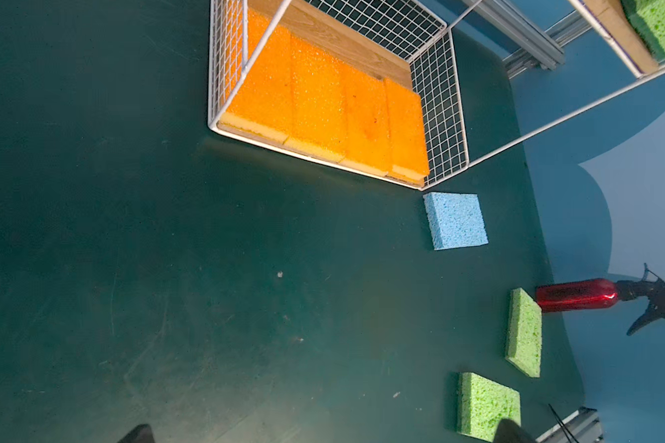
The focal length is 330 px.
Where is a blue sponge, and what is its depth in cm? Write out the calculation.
Position in the image: (456, 219)
Endpoints: (450, 193), (461, 246)
Size in the image = sqrt((461 - 450)**2 + (246 - 193)**2) = 54 px
Physical size ~ 7.6 cm
Distance = focal length * physical size / size in the image = 330 * 7.6 / 54 = 46.4 cm
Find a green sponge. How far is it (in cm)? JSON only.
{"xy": [488, 402], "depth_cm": 44.1}
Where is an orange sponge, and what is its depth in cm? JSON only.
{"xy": [409, 147], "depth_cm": 43.0}
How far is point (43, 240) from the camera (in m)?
0.228
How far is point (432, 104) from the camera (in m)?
0.477
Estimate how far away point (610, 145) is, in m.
0.656
